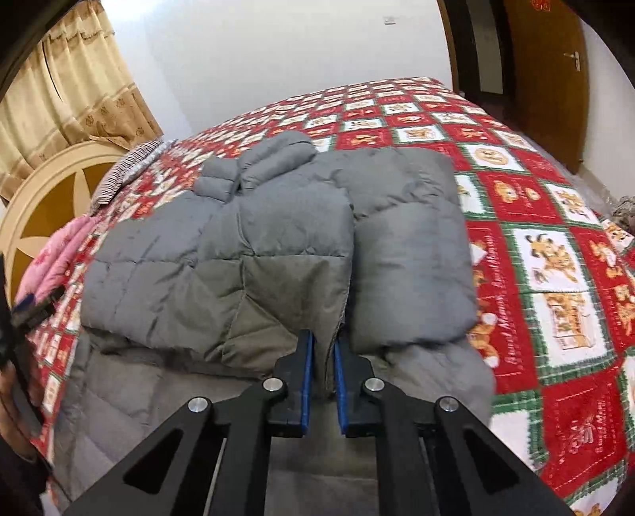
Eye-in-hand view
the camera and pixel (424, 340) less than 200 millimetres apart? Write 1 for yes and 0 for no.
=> 1
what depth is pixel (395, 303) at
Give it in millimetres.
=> 118 millimetres
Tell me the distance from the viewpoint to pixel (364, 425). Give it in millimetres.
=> 62 millimetres
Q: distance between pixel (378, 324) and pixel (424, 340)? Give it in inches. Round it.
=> 1 inch
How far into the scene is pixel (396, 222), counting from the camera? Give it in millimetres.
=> 150 millimetres
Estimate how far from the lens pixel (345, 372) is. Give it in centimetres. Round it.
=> 8 centimetres
